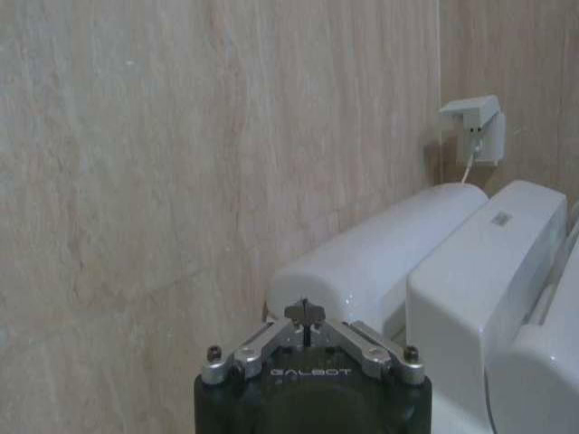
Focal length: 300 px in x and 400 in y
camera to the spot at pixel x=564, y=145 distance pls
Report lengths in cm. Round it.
66
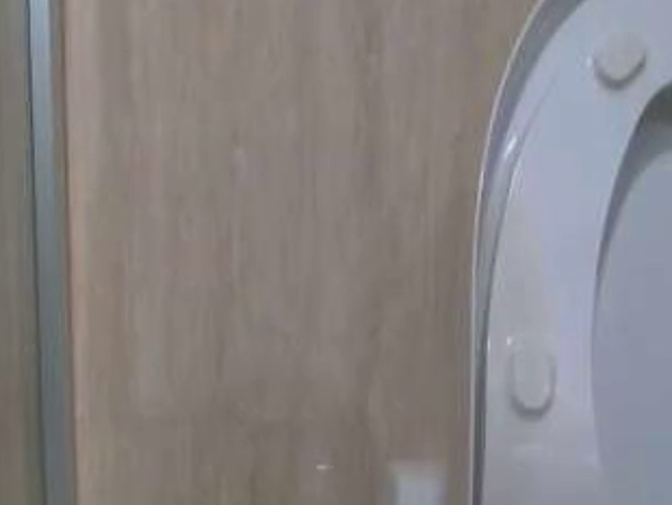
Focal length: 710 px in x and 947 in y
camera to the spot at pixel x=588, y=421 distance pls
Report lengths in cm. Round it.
52
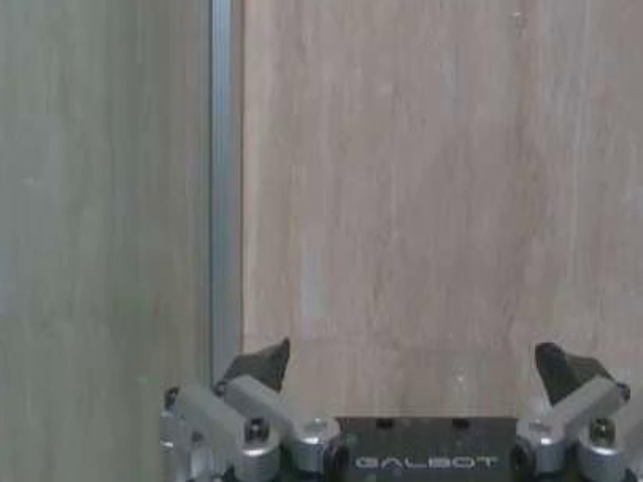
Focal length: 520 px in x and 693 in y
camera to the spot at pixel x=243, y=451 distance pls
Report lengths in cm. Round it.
13
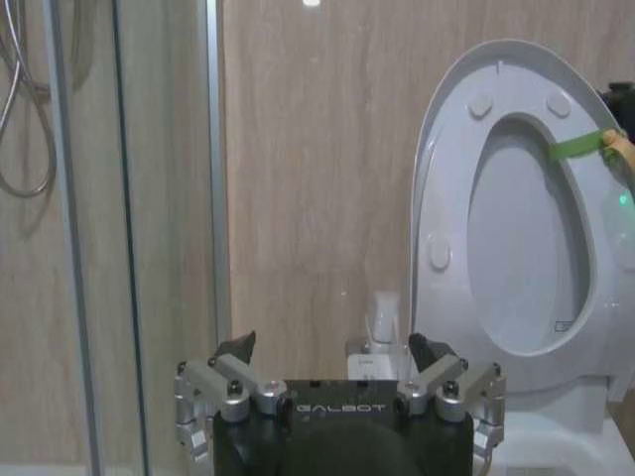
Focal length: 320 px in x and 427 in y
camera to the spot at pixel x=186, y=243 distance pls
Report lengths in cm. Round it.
77
